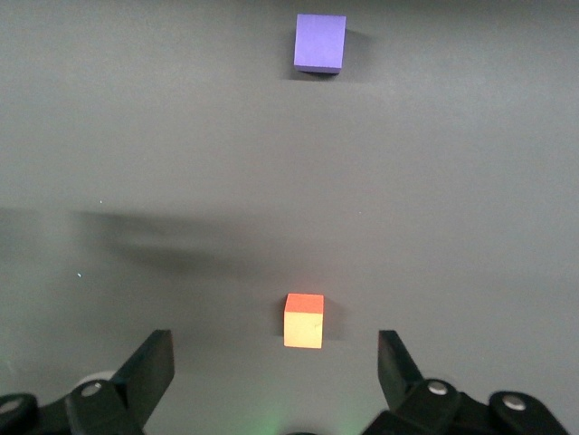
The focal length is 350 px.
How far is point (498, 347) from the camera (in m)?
0.586
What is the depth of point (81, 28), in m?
0.512
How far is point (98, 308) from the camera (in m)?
0.642
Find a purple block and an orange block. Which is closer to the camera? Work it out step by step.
Purple block: at (318, 43), depth ≈ 43.2 cm
Orange block: at (305, 321), depth ≈ 54.1 cm
Comparison: 43.2 < 54.1
Answer: purple block
